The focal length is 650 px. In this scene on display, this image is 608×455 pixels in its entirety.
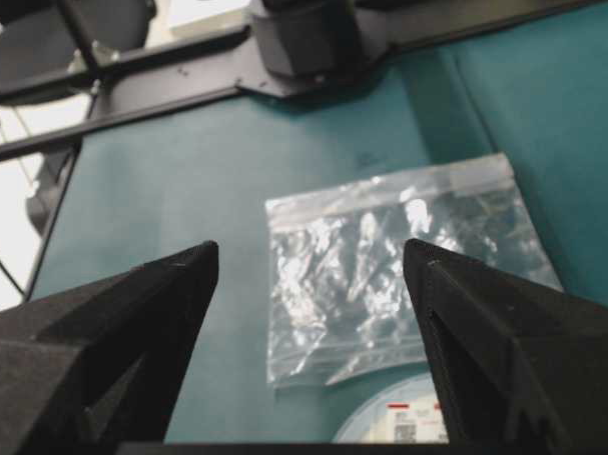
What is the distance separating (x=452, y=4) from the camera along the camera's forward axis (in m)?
0.79

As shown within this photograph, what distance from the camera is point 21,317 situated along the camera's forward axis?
94mm

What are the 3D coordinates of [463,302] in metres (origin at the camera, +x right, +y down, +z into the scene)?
(0.027, 0.013, 0.109)

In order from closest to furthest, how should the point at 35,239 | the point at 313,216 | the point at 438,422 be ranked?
the point at 438,422 → the point at 313,216 → the point at 35,239

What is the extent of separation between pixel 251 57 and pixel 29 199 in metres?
0.30

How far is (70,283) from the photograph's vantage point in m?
0.60

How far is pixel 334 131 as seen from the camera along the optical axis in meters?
0.67

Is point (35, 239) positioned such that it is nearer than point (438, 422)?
No

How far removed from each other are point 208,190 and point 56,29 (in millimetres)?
1168

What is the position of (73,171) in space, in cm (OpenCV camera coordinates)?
(-25.9, -6.3, 73.0)

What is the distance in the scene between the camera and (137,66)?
2.886ft

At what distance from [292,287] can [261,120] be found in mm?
251

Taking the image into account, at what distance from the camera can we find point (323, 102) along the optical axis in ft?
2.33

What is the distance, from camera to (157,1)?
169.4 centimetres

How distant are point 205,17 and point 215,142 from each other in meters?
0.43

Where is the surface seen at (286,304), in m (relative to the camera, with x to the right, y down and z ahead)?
(-0.014, 0.061, 0.517)

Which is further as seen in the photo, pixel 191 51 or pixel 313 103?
pixel 191 51

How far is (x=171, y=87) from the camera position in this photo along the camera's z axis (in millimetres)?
826

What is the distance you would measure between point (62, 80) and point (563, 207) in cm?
69.0

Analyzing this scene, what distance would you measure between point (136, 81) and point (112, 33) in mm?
715

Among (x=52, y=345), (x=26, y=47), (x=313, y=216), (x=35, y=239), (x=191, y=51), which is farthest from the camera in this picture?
(x=26, y=47)

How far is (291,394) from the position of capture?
460 mm
